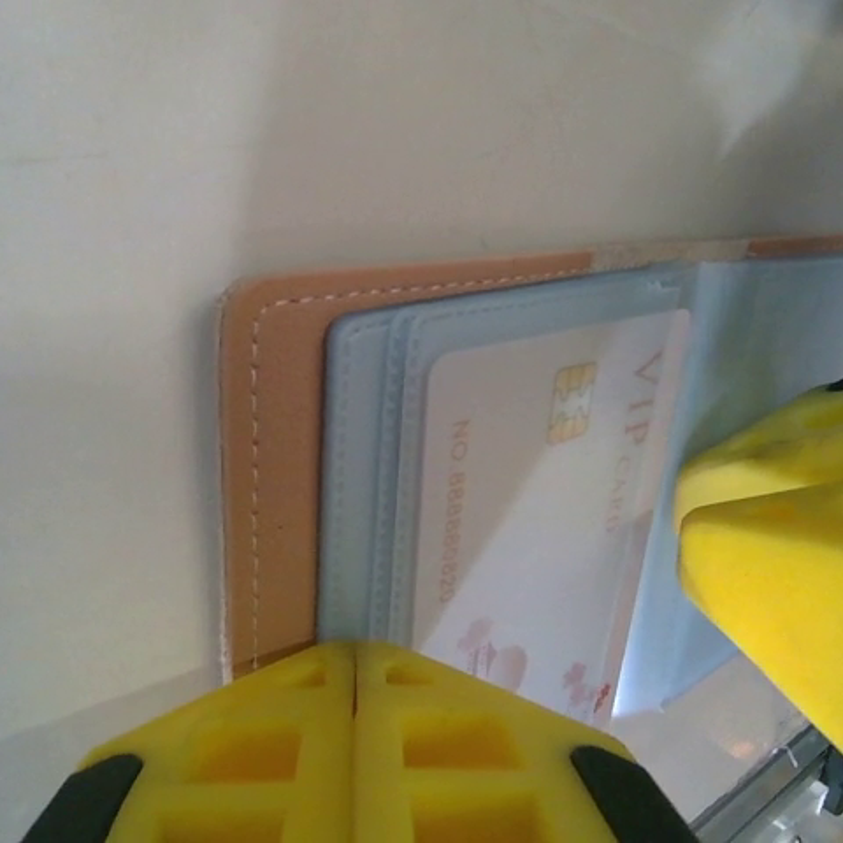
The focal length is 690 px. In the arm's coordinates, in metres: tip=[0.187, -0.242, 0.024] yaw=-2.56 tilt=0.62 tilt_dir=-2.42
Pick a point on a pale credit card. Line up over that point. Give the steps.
Pale credit card: at (545, 425)
Spot straight below the gripper: (321, 643)
Error right in the image ≈ 0.033 m
Error up in the image ≈ 0.029 m
Image right, in the arm's axes = (cos(yaw), sin(yaw)) = (cos(-2.56), sin(-2.56)) = (-0.836, -0.549)
Image up, in the arm's axes = (-sin(yaw), cos(yaw)) = (0.549, -0.836)
Move = error right × image right + error up × image up = 0.033 × (-0.836, -0.549) + 0.029 × (0.549, -0.836) = (-0.012, -0.042) m
Goal = tip + move = (0.187, -0.242) + (-0.012, -0.042) = (0.175, -0.284) m
Length of the move = √((-0.012)² + (-0.042)²) = 0.044 m
Already lined up (within 0.02 m)? 0.044 ≥ 0.02, so no
